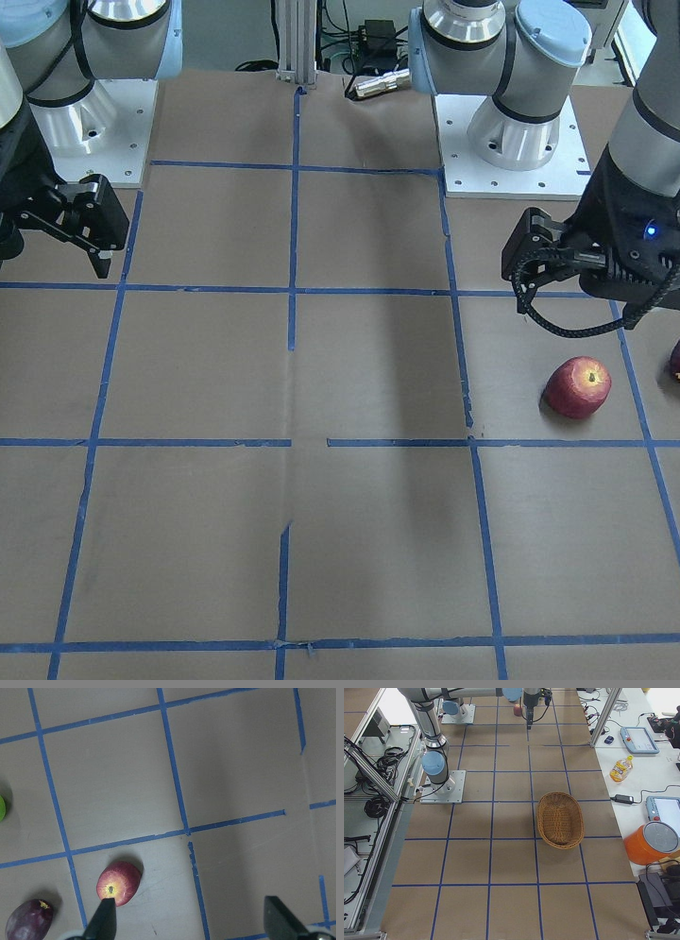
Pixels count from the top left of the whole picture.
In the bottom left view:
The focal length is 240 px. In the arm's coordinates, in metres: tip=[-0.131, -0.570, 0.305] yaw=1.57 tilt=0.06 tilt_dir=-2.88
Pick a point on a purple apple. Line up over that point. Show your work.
Purple apple: pixel (29, 919)
Where the gripper would land: (179, 835)
Gap right in the picture ≈ -0.274 m
Gap up in the picture ≈ -0.140 m
Picture right, in the arm's axes = (cos(yaw), sin(yaw)) = (cos(1.57), sin(1.57)) = (0.001, 1.000)
Picture up, in the arm's axes = (-sin(yaw), cos(yaw)) = (-1.000, 0.001)
Move = gap right × picture right + gap up × picture up = -0.274 × (0.001, 1.000) + (-0.140) × (-1.000, 0.001) = (0.140, -0.274) m
Target = tip + move = (-0.131, -0.570) + (0.140, -0.274) = (0.009, -0.844) m
Distance to move = √(0.140² + (-0.274)²) = 0.308 m
Lined up before the move (within 0.02 m)? 0.308 ≥ 0.02, so no
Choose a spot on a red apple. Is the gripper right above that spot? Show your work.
Red apple: pixel (118, 883)
Where the gripper would land: (179, 835)
Gap right in the picture ≈ -0.108 m
Gap up in the picture ≈ -0.073 m
Picture right, in the arm's axes = (cos(yaw), sin(yaw)) = (cos(1.57), sin(1.57)) = (0.001, 1.000)
Picture up, in the arm's axes = (-sin(yaw), cos(yaw)) = (-1.000, 0.001)
Move = gap right × picture right + gap up × picture up = -0.108 × (0.001, 1.000) + (-0.073) × (-1.000, 0.001) = (0.073, -0.108) m
Target = tip + move = (-0.131, -0.570) + (0.073, -0.108) = (-0.058, -0.678) m
Distance to move = √(0.073² + (-0.108)²) = 0.130 m
Lined up (within 0.02 m)? 0.130 ≥ 0.02, so no
